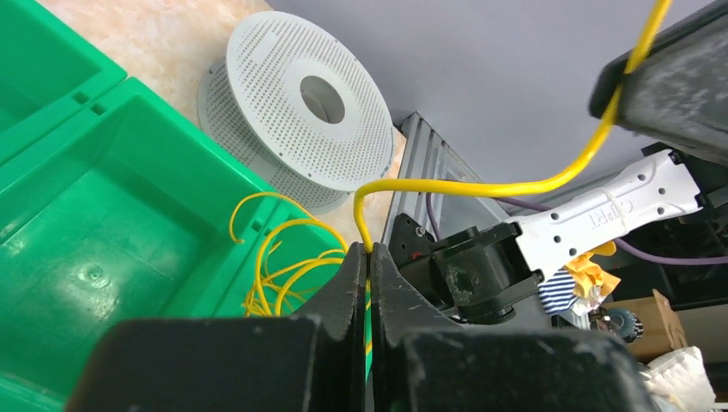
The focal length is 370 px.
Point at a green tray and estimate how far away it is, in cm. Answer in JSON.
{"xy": [57, 73], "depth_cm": 22.3}
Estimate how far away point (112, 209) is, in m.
0.263
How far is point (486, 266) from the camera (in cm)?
32.7
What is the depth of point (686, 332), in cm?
286.3
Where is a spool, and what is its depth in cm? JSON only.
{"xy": [292, 106], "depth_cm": 33.4}
